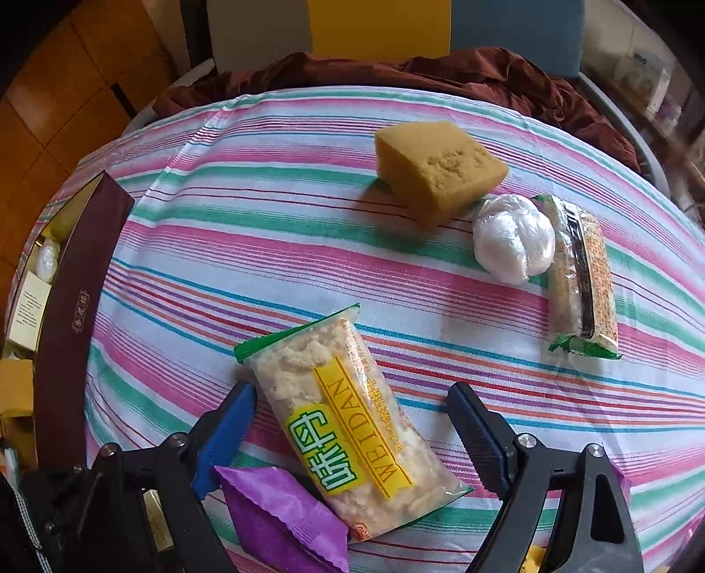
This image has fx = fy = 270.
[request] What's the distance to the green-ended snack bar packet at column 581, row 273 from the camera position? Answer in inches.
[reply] That's 4.2 inches.
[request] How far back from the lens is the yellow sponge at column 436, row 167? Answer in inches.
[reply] The yellow sponge at column 436, row 167 sits about 4.8 inches away.
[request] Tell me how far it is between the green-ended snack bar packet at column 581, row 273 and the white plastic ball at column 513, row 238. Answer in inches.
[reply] The distance is about 2.2 inches.
